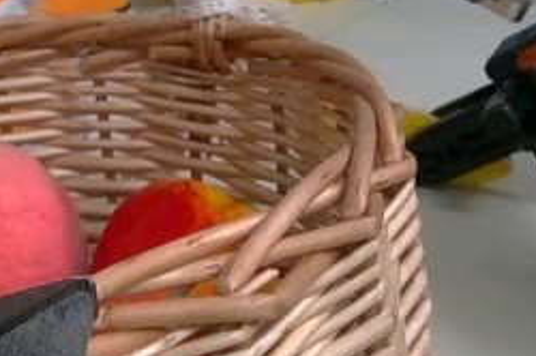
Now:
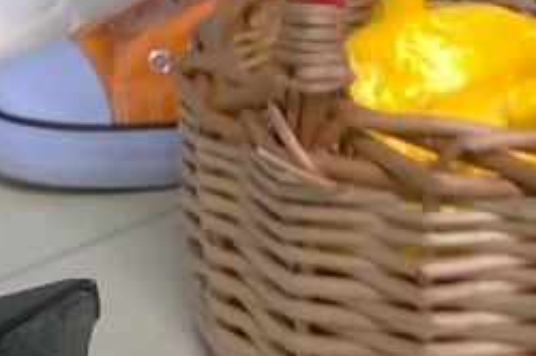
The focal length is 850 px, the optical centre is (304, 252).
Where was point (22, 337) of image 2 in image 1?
on the gripper
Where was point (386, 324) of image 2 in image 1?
out of view
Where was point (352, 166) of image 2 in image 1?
out of view
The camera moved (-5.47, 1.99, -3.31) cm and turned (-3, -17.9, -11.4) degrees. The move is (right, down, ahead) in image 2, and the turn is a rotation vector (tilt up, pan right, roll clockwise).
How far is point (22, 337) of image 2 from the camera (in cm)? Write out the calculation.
Same point in image 1: it moves with the camera, so can't triangulate
Estimated depth ≈ 7.9 cm
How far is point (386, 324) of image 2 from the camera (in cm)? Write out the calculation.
Same point in image 1: out of view, so can't triangulate
Estimated depth ≈ 19.5 cm
